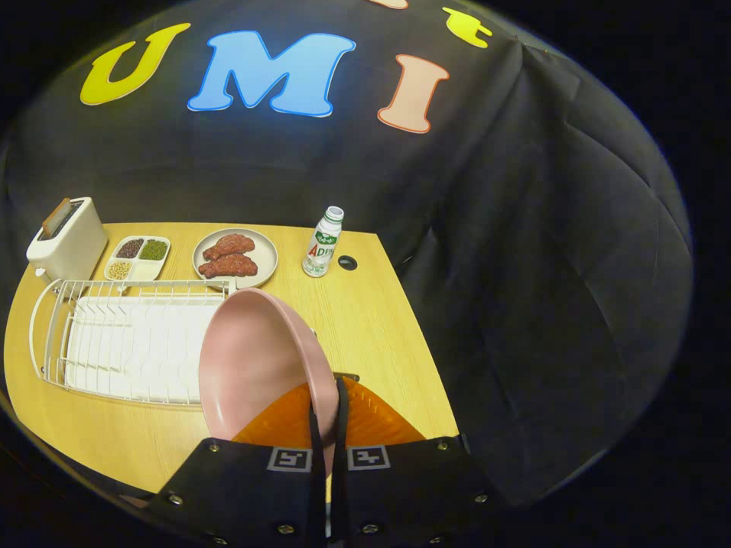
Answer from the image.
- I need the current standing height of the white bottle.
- Around 20 cm.
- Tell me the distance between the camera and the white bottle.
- Around 55 cm.
